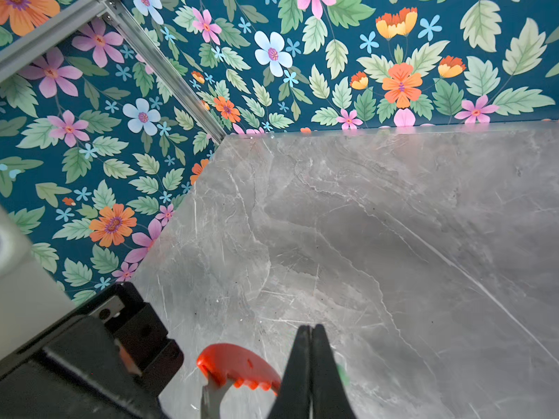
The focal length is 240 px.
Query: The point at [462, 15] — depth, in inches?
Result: 11.4 inches
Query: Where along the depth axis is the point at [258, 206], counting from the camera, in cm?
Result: 54.0 centimetres
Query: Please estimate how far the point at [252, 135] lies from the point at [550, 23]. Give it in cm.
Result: 62.6 centimetres
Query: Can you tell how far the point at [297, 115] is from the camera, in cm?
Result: 59.3 centimetres
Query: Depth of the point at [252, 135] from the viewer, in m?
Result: 0.712 metres
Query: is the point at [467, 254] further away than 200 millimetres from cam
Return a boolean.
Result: True
